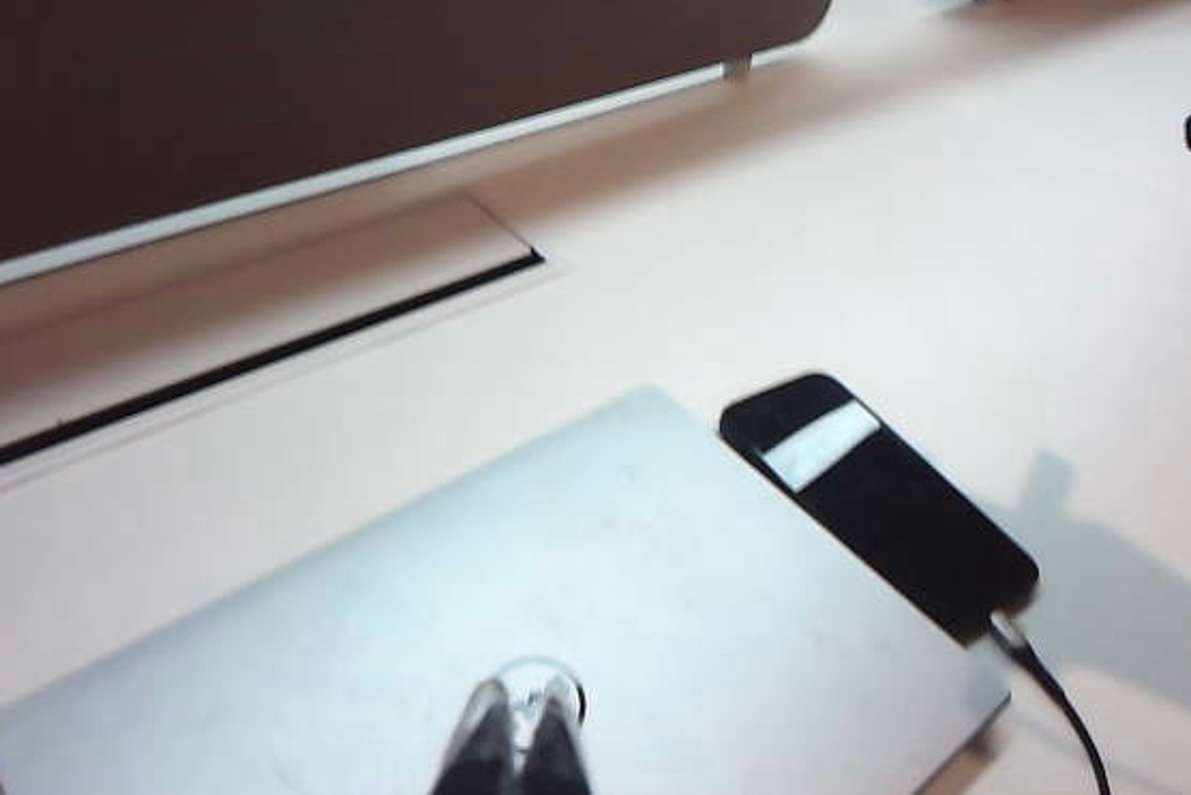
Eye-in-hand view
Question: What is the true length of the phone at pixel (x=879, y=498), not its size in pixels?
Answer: 0.164 m

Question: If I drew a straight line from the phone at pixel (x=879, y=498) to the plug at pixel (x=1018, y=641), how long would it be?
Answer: 0.088 m

